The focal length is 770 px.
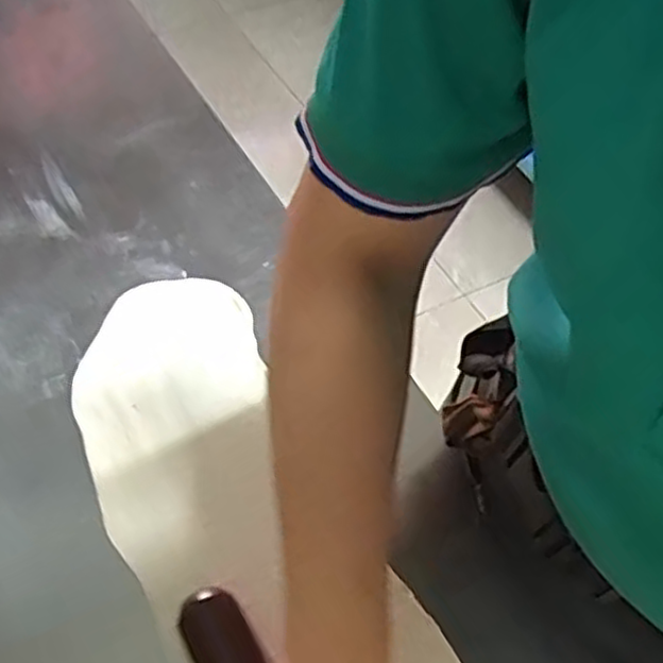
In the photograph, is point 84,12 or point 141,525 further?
point 84,12

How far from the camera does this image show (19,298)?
23.39 inches

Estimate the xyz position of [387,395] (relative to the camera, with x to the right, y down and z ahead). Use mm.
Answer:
(25, 32, 362)

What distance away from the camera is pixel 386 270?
354 mm

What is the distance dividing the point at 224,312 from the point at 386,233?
0.28 m

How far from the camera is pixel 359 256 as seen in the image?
34.2 cm

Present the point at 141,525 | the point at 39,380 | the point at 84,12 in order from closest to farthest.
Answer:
1. the point at 141,525
2. the point at 39,380
3. the point at 84,12

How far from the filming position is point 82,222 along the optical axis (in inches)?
25.33

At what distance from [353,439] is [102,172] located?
1.415ft

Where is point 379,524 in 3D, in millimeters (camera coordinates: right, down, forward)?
(22, 94, 359)

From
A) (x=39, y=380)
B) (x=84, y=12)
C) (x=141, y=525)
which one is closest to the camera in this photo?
(x=141, y=525)

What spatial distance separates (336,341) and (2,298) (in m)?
0.36

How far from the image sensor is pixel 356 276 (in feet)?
1.13

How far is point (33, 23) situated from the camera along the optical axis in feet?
2.89

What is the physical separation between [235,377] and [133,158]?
255 mm

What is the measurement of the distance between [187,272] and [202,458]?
172 millimetres

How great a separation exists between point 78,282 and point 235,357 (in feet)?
0.49

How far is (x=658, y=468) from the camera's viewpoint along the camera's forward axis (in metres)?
0.24

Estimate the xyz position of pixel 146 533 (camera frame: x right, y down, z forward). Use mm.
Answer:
(-122, 134, 482)

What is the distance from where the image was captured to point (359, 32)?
29.2 cm

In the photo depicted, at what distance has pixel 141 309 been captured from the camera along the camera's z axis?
59.2 cm
